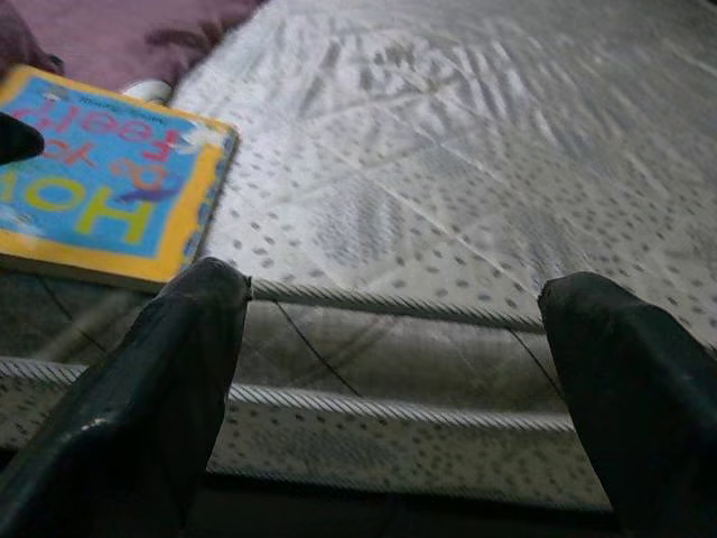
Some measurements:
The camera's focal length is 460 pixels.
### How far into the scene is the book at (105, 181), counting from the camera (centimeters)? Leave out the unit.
30.0

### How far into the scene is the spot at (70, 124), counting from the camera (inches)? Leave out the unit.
12.9

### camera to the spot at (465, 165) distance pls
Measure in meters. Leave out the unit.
0.414

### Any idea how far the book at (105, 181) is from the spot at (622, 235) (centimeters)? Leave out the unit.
39.1

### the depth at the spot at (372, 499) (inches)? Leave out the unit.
15.9

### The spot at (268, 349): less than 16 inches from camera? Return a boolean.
True

